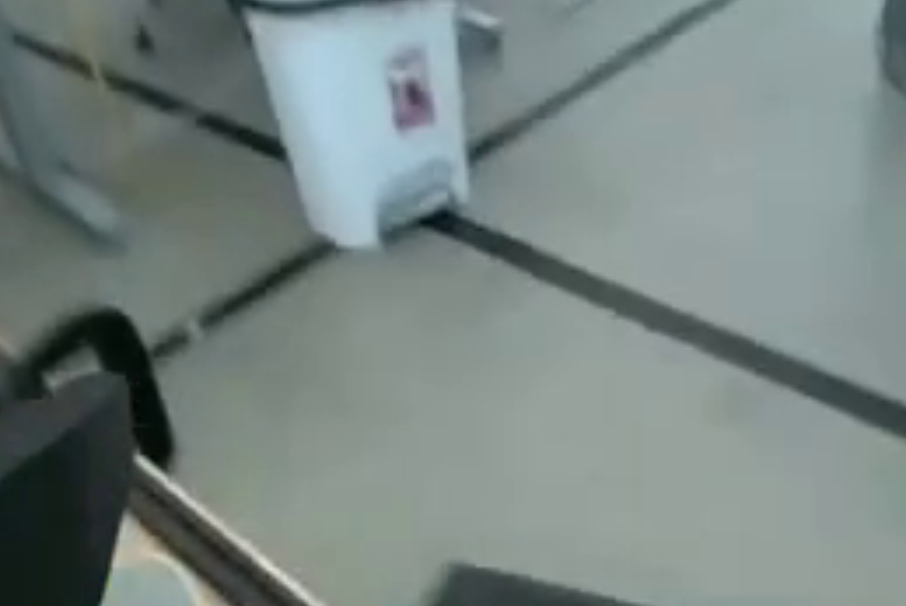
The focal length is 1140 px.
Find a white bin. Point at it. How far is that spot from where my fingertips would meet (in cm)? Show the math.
Where the fingertips would meet: at (534, 418), depth ≈ 10.9 cm
White bin: at (362, 61), depth ≈ 211.8 cm
Forward = object depth − fingertip depth = 211.8 − 10.9 = 200.9 cm
Right of the fingertips ≈ -12.8 cm
Down from the fingertips ≈ -32.5 cm
Total distance = √(forward² + right² + down²) = √(200.9² + (-12.8)² + (-32.5)²) = 203.9 cm
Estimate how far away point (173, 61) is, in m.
3.255
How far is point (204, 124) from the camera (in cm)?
291.5
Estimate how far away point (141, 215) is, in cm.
257.5
